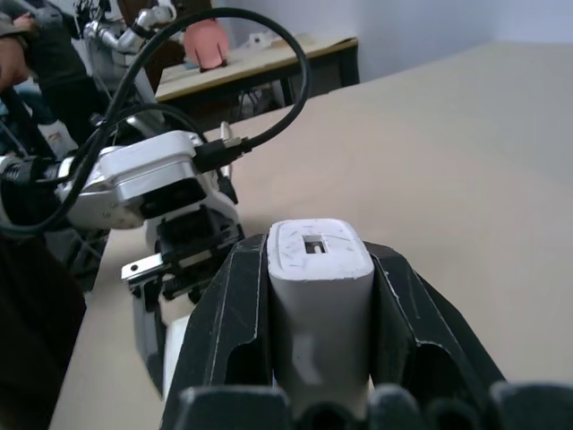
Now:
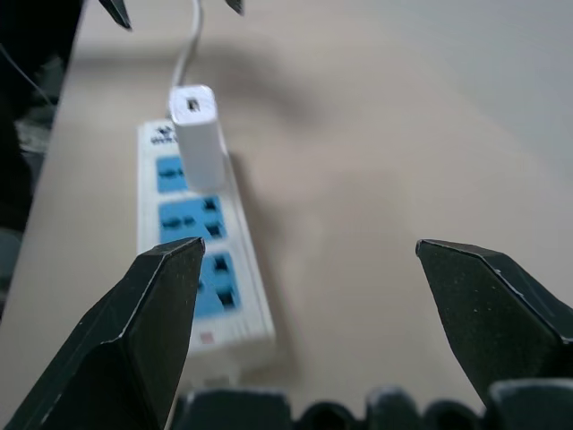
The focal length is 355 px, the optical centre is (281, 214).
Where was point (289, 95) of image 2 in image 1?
hidden
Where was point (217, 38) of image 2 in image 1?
[248, 200]
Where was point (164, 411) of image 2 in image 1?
on the gripper
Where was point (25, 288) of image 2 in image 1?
out of view
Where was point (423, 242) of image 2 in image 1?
on the gripper
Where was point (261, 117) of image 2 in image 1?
hidden
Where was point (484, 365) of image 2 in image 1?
on the gripper
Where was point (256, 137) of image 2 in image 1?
hidden
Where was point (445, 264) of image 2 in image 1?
on the gripper
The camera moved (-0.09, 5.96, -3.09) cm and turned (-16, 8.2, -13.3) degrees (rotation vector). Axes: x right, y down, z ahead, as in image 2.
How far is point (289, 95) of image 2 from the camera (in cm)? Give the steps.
Same point in image 1: hidden, so can't triangulate
Estimated depth ≈ 31.2 cm
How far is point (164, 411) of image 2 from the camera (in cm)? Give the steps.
Same point in image 1: it moves with the camera, so can't triangulate
Estimated depth ≈ 6.8 cm
